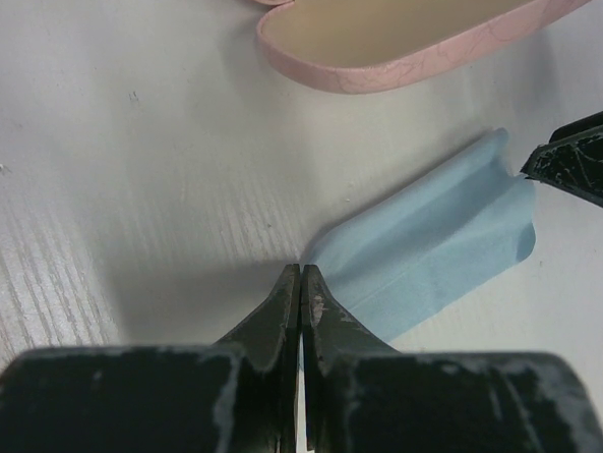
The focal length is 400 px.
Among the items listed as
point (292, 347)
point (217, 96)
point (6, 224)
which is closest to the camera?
point (292, 347)

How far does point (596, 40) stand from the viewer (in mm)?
221

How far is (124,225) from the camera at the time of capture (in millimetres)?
129

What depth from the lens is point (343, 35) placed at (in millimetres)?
148

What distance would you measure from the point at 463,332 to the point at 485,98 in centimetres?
11.3

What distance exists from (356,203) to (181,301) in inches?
3.04

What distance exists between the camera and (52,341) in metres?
0.12

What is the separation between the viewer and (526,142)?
20.0 centimetres

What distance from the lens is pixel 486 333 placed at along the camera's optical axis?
192 millimetres

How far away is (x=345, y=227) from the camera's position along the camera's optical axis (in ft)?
0.52

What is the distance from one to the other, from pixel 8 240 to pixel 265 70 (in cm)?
10.0

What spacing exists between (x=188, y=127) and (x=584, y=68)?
8.66 inches

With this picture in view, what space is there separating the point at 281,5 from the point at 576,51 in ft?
0.58

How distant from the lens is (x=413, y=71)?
112 mm

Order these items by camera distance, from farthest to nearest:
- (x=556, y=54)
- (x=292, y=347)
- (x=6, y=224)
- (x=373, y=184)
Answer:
(x=556, y=54)
(x=373, y=184)
(x=6, y=224)
(x=292, y=347)

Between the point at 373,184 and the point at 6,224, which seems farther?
the point at 373,184

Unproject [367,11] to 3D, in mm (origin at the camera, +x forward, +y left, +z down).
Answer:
(154, -26, -85)

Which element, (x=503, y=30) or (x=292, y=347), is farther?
(x=503, y=30)

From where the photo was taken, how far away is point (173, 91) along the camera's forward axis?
13.4 cm

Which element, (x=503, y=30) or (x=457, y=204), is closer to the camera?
(x=503, y=30)

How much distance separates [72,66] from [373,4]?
0.11m

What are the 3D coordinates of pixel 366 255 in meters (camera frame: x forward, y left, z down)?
(0.162, -0.027, 0.012)

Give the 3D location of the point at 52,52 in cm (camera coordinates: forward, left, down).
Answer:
(12.0, 7.6, -5.3)
